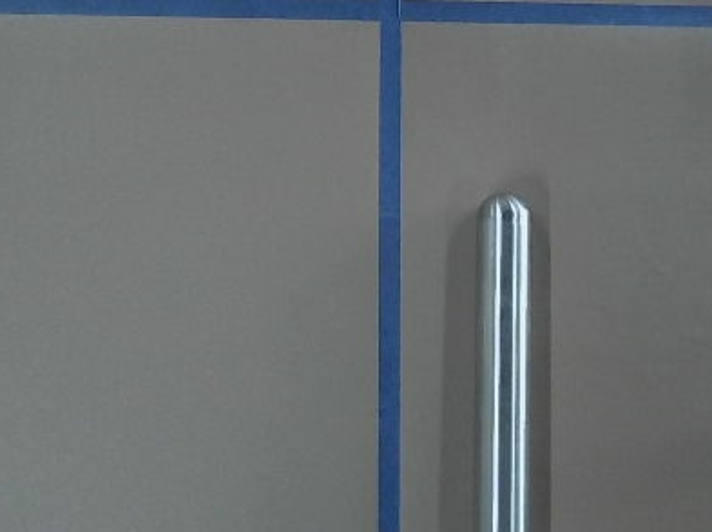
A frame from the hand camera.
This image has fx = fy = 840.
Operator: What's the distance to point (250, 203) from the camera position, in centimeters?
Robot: 38.3 cm.
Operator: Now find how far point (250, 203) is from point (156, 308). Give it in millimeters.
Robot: 63 mm.
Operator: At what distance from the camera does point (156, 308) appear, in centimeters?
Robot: 38.6 cm.
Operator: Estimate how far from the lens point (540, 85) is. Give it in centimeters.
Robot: 37.9 cm.
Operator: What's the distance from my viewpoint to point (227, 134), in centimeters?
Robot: 38.1 cm.
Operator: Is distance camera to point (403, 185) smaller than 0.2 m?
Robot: No.
